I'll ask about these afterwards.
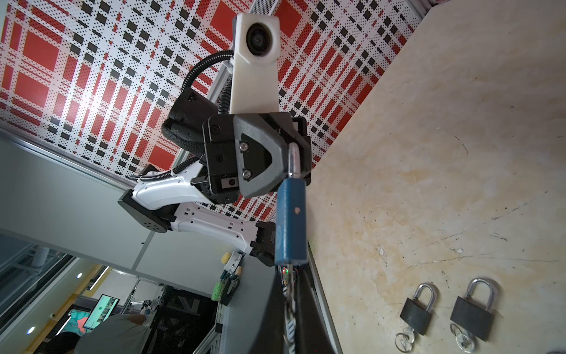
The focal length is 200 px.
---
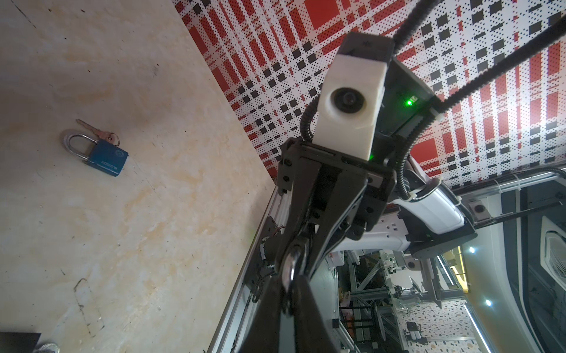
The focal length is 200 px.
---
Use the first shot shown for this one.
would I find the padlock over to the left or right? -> Right.
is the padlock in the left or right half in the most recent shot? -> Left.
